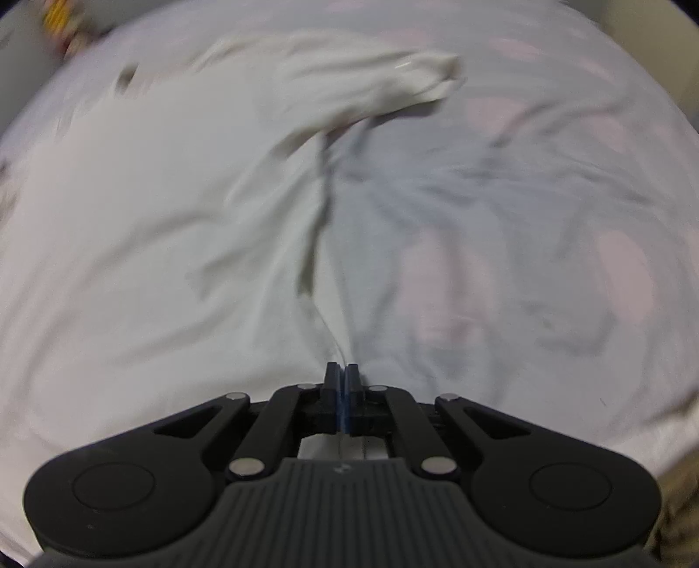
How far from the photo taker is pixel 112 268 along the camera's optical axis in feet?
0.75

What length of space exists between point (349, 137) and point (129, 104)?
1.180ft

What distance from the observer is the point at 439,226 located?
0.21m

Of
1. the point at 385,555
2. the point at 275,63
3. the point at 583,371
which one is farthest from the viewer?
the point at 275,63

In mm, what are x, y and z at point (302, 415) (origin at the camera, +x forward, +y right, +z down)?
(94, -12, 34)

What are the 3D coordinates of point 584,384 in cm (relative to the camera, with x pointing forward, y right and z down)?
(15.9, 14.6, 5.1)

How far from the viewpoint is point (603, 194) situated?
208 mm

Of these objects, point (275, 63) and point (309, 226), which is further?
point (275, 63)

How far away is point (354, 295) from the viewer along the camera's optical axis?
19.5 cm

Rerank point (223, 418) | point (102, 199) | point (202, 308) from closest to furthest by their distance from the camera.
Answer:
point (223, 418) → point (202, 308) → point (102, 199)

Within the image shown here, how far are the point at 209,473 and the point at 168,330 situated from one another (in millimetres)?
174

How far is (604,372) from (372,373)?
149mm

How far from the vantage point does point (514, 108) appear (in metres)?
0.25

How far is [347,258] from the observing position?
206mm

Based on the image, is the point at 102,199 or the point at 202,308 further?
the point at 102,199

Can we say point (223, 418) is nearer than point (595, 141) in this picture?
Yes

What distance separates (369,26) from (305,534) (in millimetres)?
521

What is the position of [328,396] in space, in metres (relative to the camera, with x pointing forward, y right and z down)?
(0.103, -0.005, 0.030)

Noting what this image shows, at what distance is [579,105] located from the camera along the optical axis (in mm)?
254

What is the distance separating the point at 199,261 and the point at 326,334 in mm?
109

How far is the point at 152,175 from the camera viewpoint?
265mm

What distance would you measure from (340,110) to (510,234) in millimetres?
160

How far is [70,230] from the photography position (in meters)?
0.26
